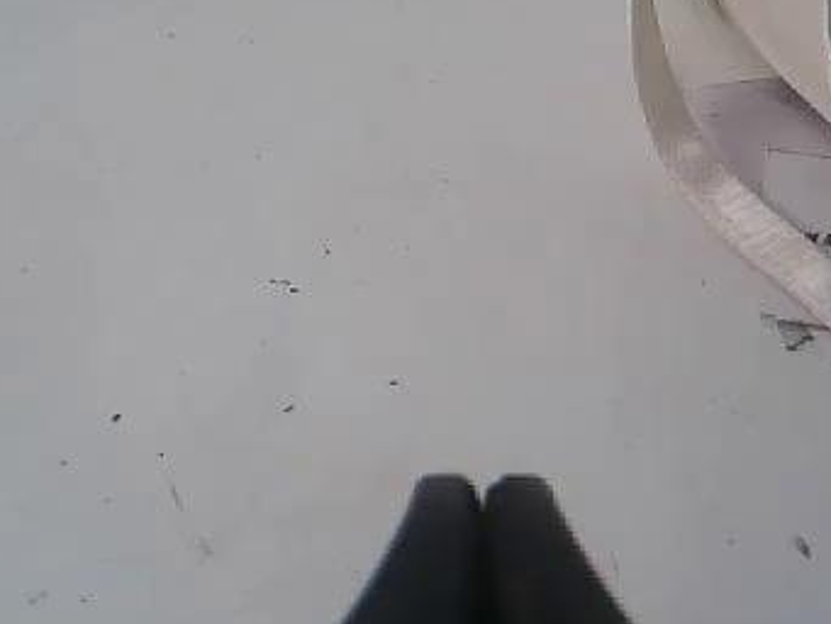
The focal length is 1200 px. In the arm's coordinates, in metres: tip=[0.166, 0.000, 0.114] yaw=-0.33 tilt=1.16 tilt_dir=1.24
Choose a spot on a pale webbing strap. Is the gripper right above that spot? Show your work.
Pale webbing strap: pixel (761, 237)
Where the gripper would land: below the image
Error right in the image ≈ 0.075 m
Error up in the image ≈ 0.159 m
Image right, in the arm's axes = (cos(yaw), sin(yaw)) = (cos(-0.33), sin(-0.33)) = (0.946, -0.324)
Image up, in the arm's axes = (-sin(yaw), cos(yaw)) = (0.324, 0.946)
Move = error right * image right + error up * image up = 0.075 * (0.946, -0.324) + 0.159 * (0.324, 0.946) = (0.122, 0.126) m
Target = tip + move = (0.166, 0.000) + (0.122, 0.126) = (0.288, 0.126) m
Distance to move = sqrt(0.122^2 + 0.126^2) = 0.175 m
Lined up (within 0.02 m)? 0.175 >= 0.02, so no
